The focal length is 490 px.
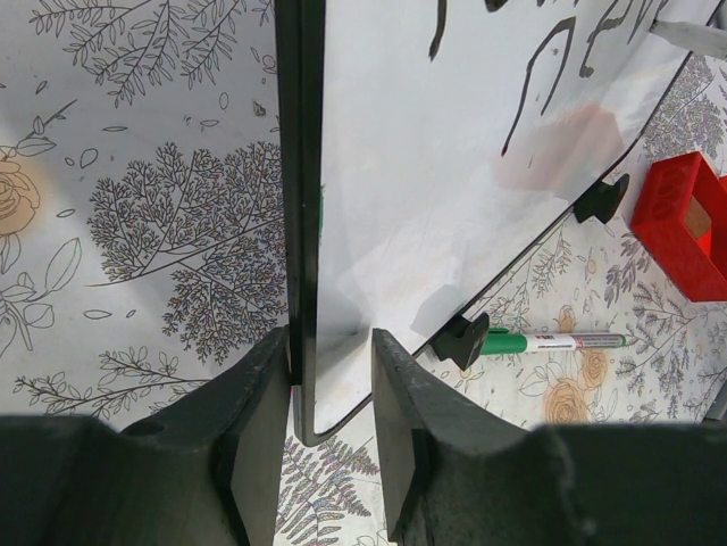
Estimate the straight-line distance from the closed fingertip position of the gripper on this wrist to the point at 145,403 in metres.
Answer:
0.080

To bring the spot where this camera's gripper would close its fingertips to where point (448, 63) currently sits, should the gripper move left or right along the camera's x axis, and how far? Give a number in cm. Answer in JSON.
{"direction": "right", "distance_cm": 2.6}

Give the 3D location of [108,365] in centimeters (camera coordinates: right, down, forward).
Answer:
(-9.2, 3.3, 17.0)

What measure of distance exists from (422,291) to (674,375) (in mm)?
305

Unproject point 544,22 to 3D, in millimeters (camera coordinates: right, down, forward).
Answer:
(42, -59, 117)

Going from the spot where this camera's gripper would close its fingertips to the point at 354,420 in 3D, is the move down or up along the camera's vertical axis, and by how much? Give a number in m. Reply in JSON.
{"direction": "down", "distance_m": 0.047}

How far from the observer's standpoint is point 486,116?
0.405ft

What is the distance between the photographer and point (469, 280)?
21.4 centimetres

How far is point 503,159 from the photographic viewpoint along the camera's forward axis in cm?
15.2

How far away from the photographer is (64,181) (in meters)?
0.167

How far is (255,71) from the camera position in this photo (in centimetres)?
21.2

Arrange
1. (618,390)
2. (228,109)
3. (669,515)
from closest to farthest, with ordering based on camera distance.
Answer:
(669,515)
(228,109)
(618,390)

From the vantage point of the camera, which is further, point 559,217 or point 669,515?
point 559,217

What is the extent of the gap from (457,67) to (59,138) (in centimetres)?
14.5

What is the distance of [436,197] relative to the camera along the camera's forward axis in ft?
0.427

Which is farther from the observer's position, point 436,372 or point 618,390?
point 618,390

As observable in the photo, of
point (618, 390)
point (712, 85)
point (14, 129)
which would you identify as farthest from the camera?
point (712, 85)

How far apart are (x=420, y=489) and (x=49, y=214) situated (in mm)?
162

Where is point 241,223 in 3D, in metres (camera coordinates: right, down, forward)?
(-0.051, -0.021, 0.202)

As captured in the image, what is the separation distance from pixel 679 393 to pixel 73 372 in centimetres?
40.8

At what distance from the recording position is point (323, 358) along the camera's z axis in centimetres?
13.6

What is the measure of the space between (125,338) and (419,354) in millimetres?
125

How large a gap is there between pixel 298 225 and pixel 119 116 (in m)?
0.130

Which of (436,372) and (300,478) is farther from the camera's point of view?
(436,372)

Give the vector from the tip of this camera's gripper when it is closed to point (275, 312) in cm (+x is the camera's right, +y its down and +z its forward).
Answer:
(-2.8, -0.4, 5.9)

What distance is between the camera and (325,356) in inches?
5.38

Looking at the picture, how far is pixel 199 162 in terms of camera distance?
0.195 metres
